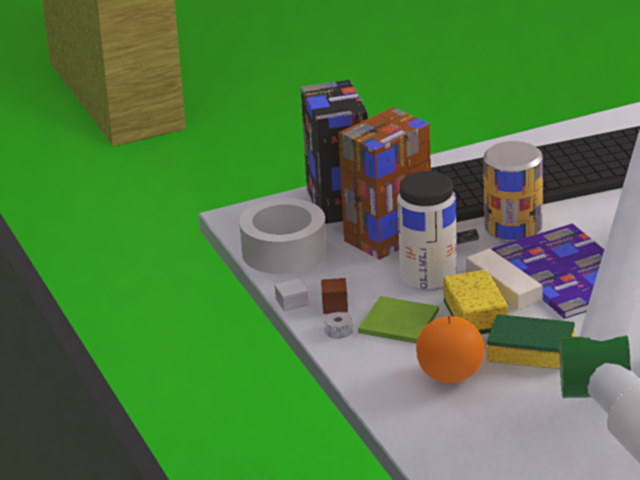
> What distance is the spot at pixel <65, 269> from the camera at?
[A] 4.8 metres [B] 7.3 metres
A
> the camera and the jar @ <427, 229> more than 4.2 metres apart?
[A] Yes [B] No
B
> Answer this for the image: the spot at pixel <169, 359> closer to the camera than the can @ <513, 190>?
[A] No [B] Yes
A
